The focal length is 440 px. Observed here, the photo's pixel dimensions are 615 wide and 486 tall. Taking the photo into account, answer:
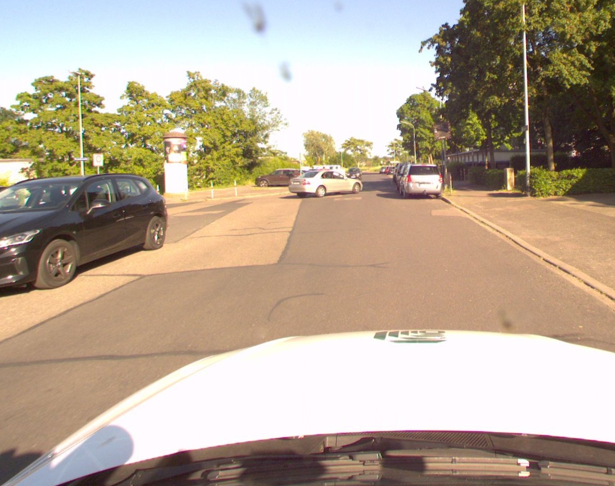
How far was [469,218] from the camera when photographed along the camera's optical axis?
34.1 feet

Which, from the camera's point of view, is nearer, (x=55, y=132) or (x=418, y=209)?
(x=418, y=209)

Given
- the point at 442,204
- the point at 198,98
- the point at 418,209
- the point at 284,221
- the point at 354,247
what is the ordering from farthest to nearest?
the point at 198,98 → the point at 442,204 → the point at 418,209 → the point at 284,221 → the point at 354,247

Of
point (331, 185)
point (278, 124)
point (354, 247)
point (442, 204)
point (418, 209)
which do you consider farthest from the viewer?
point (278, 124)

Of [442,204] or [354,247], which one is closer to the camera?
[354,247]

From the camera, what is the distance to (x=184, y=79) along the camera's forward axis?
37925 mm

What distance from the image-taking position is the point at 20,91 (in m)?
34.6

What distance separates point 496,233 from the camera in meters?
8.27

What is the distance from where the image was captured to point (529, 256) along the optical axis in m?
6.04

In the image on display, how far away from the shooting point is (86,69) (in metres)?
34.7

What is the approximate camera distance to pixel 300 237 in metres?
9.30

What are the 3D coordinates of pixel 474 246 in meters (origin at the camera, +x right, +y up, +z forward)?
(2.84, -0.10, 7.13)

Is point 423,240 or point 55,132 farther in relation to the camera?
point 55,132

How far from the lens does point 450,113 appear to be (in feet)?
81.2

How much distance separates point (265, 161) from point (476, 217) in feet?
131

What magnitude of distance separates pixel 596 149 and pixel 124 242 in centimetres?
6160

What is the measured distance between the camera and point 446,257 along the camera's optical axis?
645 centimetres

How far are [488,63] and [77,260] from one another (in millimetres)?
15527

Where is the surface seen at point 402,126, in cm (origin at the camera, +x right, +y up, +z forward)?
(1664, 2006, 7364)

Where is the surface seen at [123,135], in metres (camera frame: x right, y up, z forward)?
(-14.12, 8.63, 37.55)

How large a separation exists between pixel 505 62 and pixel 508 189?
5.41 m

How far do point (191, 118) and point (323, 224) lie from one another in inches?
1223

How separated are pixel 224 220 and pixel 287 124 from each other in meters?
35.1
